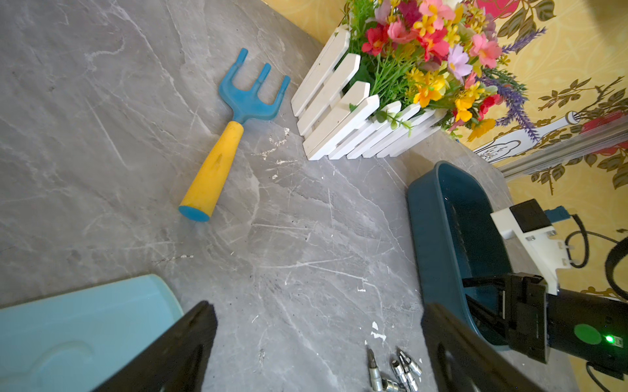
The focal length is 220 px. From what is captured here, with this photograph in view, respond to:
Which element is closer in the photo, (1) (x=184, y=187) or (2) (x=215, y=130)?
(1) (x=184, y=187)

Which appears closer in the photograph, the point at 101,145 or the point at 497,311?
the point at 101,145

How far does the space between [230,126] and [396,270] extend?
275 millimetres

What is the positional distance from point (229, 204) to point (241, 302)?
0.280 ft

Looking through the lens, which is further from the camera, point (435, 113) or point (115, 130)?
point (435, 113)

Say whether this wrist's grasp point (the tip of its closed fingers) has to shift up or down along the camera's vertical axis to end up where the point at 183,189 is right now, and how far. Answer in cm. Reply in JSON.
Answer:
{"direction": "up", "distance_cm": 5.1}

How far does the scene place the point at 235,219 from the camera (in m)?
0.215

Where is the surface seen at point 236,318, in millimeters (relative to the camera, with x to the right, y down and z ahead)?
(-68, 102, 187)

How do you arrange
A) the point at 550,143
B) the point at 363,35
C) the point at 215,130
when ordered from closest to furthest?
the point at 363,35 < the point at 215,130 < the point at 550,143

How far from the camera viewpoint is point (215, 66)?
0.265 metres

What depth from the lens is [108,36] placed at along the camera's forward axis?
21.1 cm

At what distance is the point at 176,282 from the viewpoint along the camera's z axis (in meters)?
0.174

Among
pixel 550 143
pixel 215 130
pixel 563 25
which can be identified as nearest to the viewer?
pixel 215 130

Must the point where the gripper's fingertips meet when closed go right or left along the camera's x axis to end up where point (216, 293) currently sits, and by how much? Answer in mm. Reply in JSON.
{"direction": "left", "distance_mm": 85}

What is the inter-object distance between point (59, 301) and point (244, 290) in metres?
0.116

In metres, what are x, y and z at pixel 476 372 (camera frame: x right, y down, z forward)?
(0.048, 0.051, 0.065)

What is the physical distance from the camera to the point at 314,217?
10.45 inches

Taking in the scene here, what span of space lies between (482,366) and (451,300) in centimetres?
25.3

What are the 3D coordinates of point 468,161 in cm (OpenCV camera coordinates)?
(41.8, -7.4, 59.8)

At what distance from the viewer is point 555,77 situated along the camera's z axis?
0.479 m

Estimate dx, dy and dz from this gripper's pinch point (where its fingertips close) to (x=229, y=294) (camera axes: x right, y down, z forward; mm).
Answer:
(-75, 34, 96)

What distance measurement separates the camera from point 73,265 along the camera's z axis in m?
0.148

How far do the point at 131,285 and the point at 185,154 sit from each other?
111mm

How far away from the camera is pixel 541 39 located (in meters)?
0.416

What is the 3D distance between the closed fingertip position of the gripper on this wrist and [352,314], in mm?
177

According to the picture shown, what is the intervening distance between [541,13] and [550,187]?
51.2 cm

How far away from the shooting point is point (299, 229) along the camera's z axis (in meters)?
0.250
